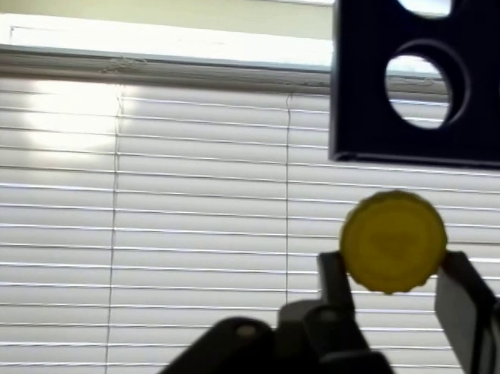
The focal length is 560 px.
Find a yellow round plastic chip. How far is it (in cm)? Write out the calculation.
Location: (394, 236)
Endpoints: (344, 261), (442, 222)
Apparent span = √((442 - 344)² + (261 - 222)²) = 105 px
Real span ≈ 3.0 cm
Depth = focal length · real span / apparent span = 560 · 3.0 / 105 = 16.0 cm
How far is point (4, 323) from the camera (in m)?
0.590
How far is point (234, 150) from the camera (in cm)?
63.3
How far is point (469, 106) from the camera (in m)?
0.161
